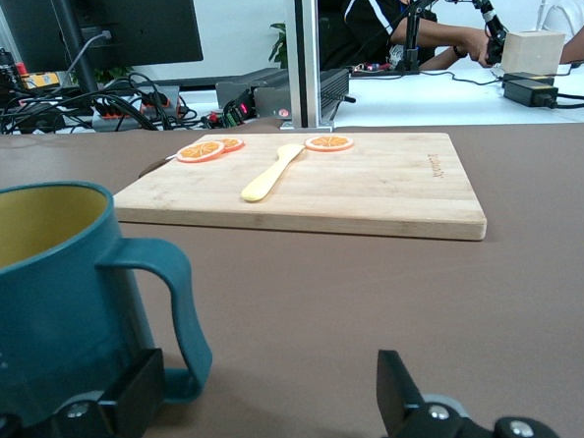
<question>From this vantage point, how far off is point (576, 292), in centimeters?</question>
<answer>About 22.4 centimeters.</answer>
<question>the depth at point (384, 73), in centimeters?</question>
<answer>Estimated at 112.7 centimeters.</answer>
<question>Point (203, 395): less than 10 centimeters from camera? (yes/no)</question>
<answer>No</answer>
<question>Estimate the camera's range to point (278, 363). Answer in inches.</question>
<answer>Point (278, 363) sits about 7.5 inches away.</answer>
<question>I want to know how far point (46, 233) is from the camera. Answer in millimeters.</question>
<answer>Estimated at 170 millimeters.</answer>
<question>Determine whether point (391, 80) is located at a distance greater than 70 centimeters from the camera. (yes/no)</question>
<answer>Yes</answer>
